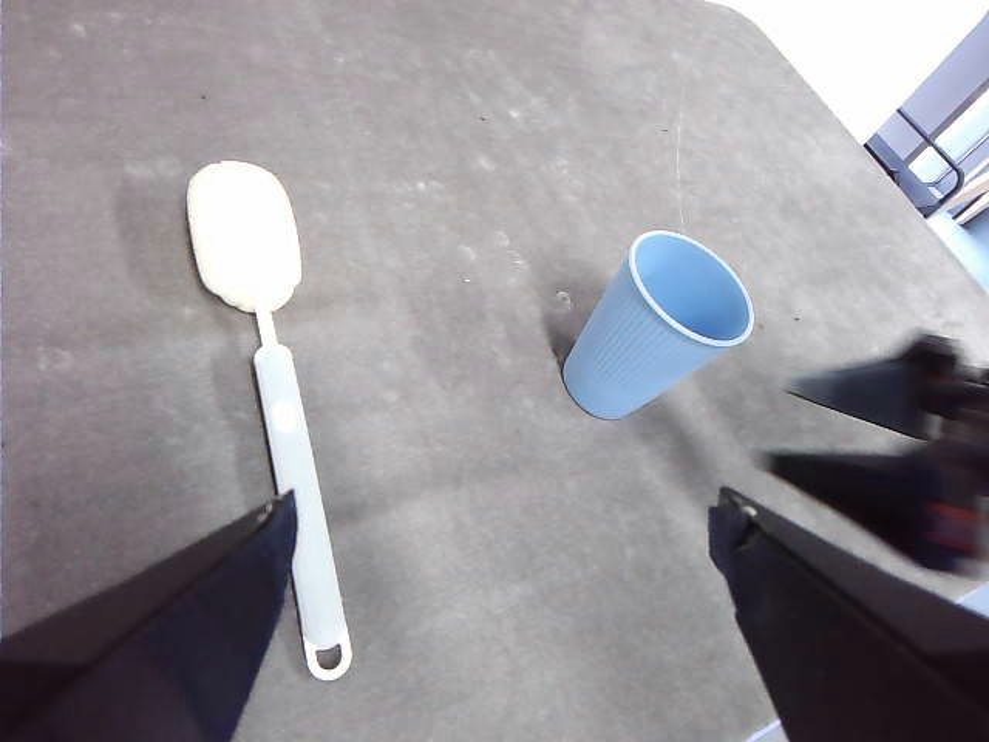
I need to move sideways to line up with the brush handle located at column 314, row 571, and the move is 0.088m to the left.
The vertical component of the brush handle's offset from the gripper axis, in the wrist image, is 0.127m down.
Counting only the direction the gripper points, the brush handle is ahead of the jaw tips by 0.156m.
